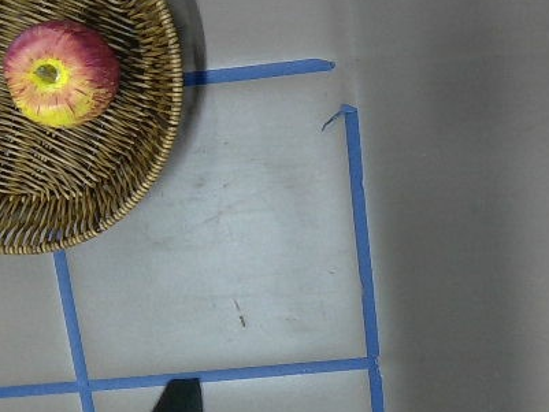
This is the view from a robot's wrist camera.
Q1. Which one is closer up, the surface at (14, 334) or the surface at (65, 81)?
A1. surface at (65, 81)

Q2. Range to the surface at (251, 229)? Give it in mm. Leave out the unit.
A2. 492

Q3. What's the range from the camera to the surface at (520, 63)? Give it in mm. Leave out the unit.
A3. 443

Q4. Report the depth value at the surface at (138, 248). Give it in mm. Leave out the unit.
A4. 506

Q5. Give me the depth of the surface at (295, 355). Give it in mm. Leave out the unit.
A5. 510

